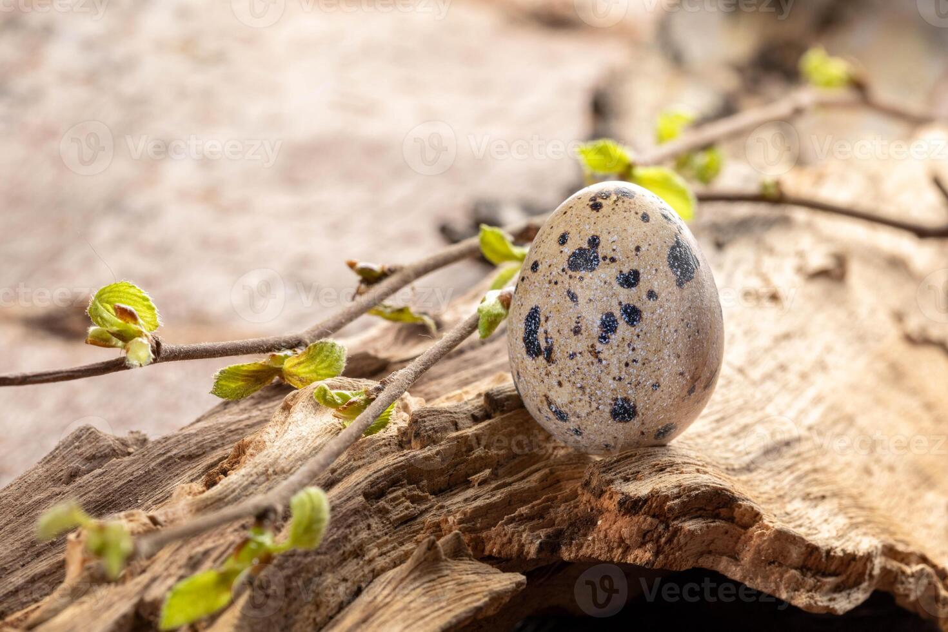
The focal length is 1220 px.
- longest side of the pair of green leaves at (282, 369): 18 mm
- closer to viewer the brown twig at (320, 458) vs the pair of green leaves at (282, 369): the brown twig
- the speckled egg at (615, 322) width (real): 27 mm
